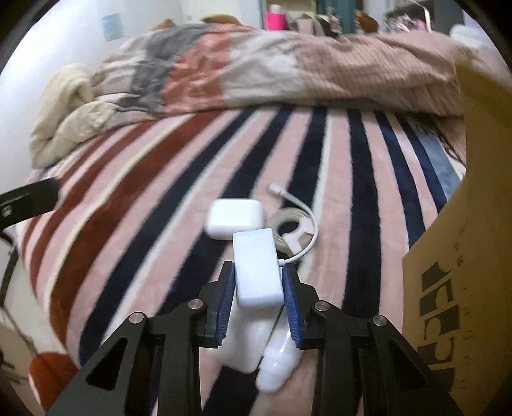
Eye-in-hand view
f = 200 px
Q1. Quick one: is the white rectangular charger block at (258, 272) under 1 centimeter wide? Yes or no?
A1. No

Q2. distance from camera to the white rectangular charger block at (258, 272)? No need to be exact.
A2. Roughly 4 inches from the viewpoint.

